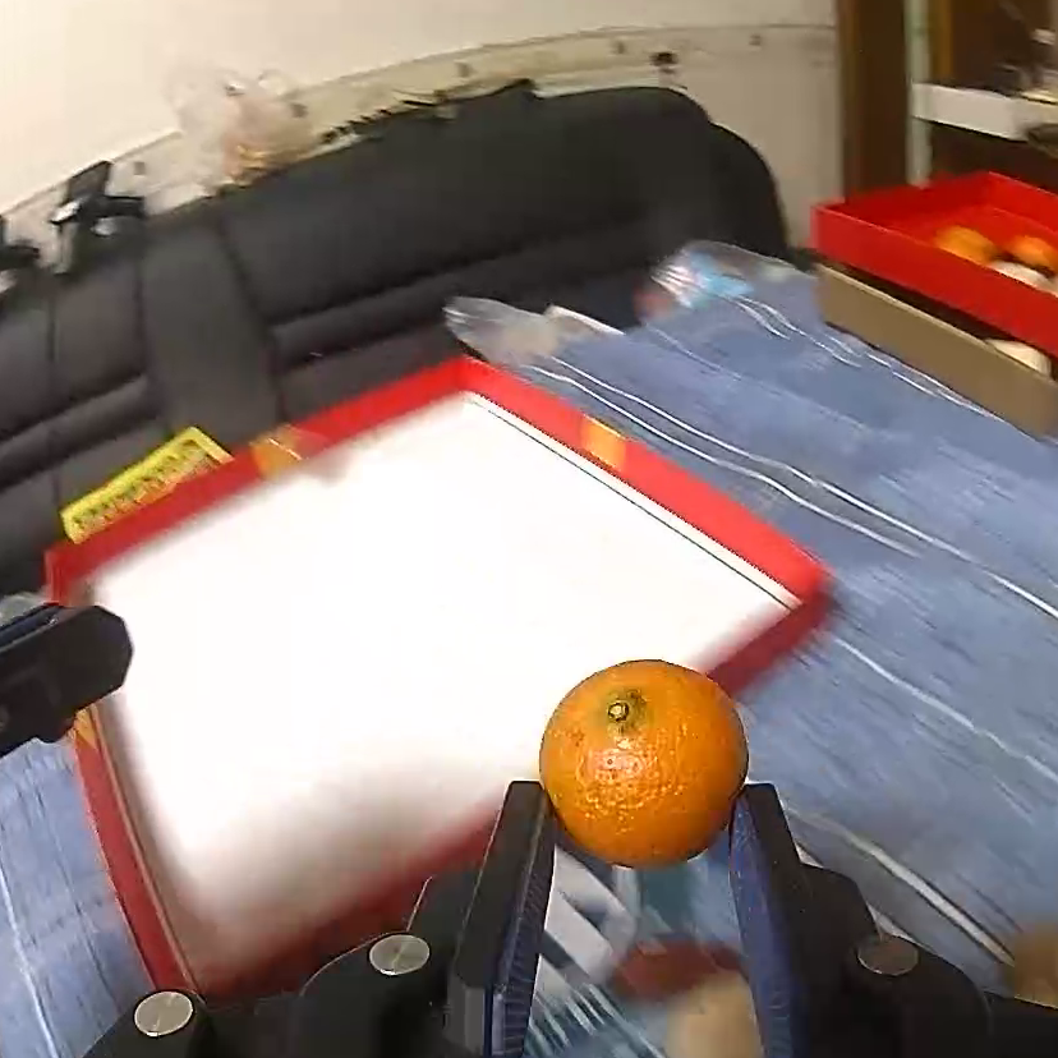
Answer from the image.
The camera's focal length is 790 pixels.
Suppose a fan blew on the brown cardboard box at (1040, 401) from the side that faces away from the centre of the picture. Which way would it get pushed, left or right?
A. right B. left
B. left
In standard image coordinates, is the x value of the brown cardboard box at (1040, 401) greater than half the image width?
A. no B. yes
B. yes
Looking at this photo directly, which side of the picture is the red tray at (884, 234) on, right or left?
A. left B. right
B. right
